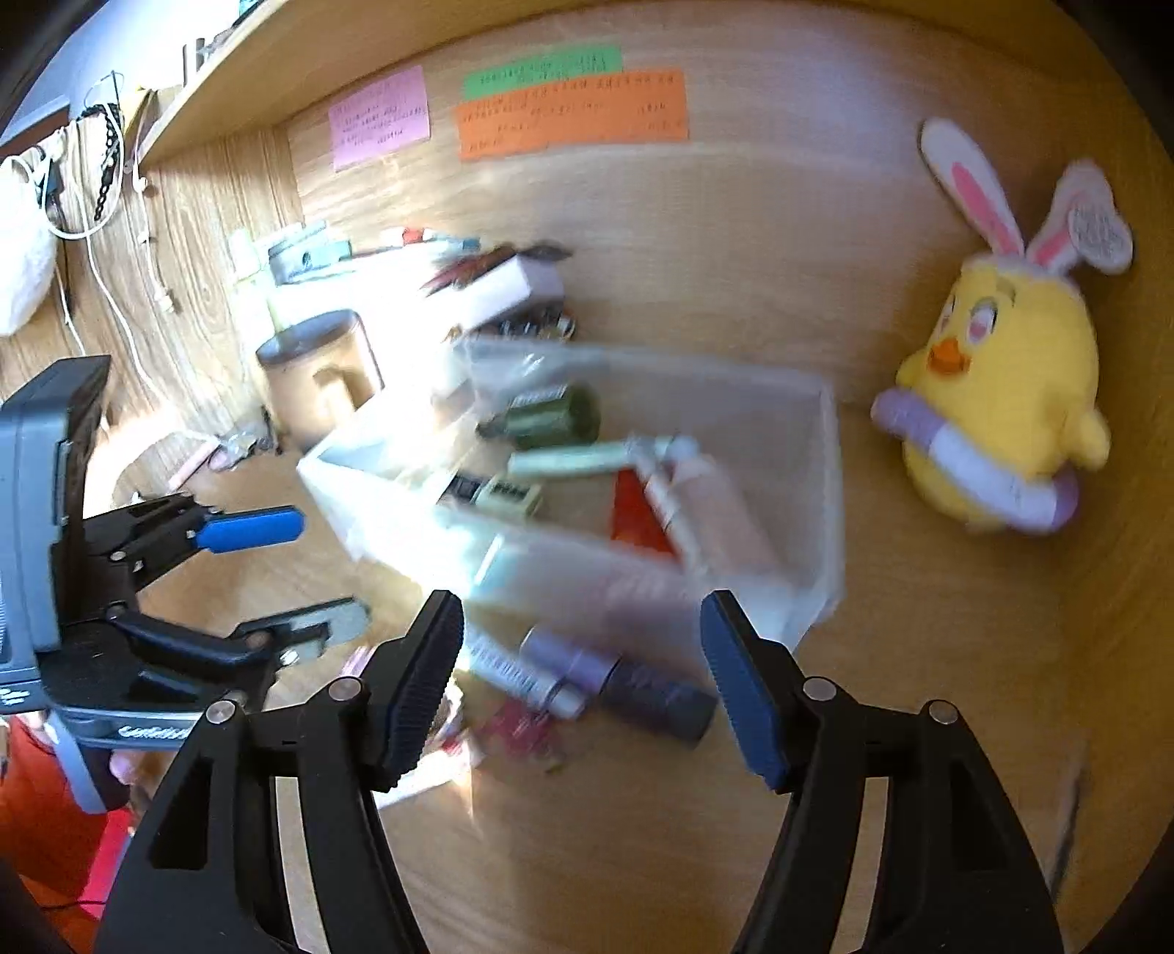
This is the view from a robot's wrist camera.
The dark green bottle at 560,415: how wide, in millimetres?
37
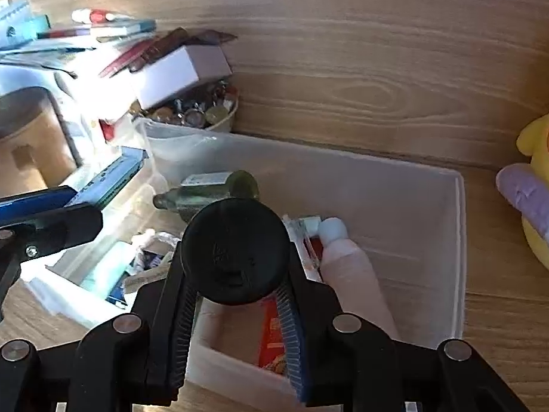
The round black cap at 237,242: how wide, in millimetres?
28
